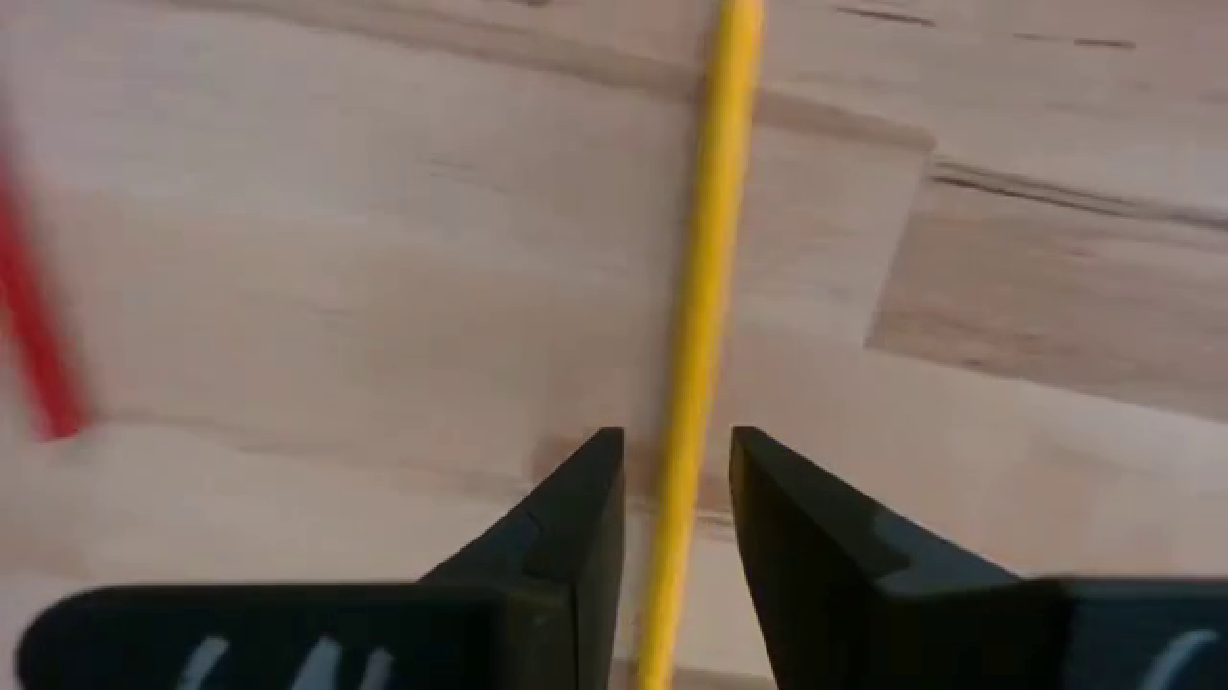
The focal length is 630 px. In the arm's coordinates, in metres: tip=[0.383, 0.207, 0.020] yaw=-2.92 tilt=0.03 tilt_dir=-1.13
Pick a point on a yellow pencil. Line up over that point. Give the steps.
Yellow pencil: pixel (701, 328)
Spot straight below the gripper: (677, 401)
Offset right in the image ≈ 0.004 m
Offset up in the image ≈ 0.017 m
Image right, in the arm's axes = (cos(yaw), sin(yaw)) = (cos(-2.92), sin(-2.92)) = (-0.976, -0.220)
Image up, in the arm's axes = (-sin(yaw), cos(yaw)) = (0.220, -0.976)
Move = offset right · image right + offset up · image up = 0.004 · (-0.976, -0.220) + 0.017 · (0.220, -0.976) = (0.000, -0.017) m
New position = tip + move = (0.383, 0.207) + (0.000, -0.017) = (0.383, 0.190) m
Length of the move = √(0.000² + (-0.017)²) = 0.017 m
Lined up before the move (within 0.02 m)? 0.017 < 0.02, so yes
